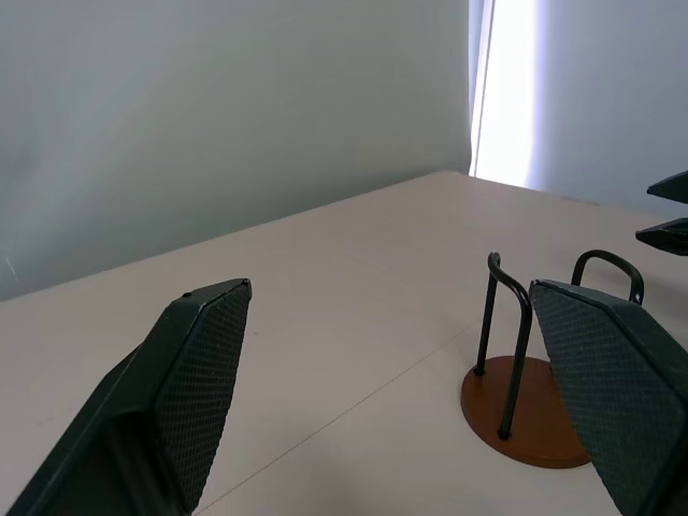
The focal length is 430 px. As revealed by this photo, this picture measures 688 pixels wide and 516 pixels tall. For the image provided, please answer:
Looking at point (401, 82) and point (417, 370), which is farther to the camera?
point (401, 82)

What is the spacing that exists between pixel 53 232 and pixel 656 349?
666 mm

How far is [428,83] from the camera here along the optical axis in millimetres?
895

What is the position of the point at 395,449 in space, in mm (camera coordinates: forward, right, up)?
(293, 35, -132)

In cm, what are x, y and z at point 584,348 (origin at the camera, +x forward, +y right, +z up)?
(8.2, 4.6, -1.7)

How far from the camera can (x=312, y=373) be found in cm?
36.6

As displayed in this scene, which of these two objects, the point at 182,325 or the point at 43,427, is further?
the point at 43,427

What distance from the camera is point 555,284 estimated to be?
3.79 inches

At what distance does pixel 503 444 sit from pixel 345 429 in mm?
110

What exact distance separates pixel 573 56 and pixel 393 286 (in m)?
0.692

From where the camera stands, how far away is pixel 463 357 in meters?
0.371

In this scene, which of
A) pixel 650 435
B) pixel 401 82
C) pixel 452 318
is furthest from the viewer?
pixel 401 82

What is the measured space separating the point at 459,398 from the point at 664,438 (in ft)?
0.931

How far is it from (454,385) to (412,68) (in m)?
0.716

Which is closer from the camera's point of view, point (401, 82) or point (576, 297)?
point (576, 297)

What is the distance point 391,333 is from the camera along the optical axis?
1.337ft

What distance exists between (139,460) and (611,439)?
77mm

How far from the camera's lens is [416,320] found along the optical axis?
1.393ft

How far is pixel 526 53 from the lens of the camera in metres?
0.887

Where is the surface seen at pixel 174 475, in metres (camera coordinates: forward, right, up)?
(0.064, -0.026, -0.033)

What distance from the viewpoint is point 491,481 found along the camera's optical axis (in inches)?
10.50

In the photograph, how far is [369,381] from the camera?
13.92 inches

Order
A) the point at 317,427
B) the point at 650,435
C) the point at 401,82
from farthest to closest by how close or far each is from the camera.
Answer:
the point at 401,82 → the point at 317,427 → the point at 650,435
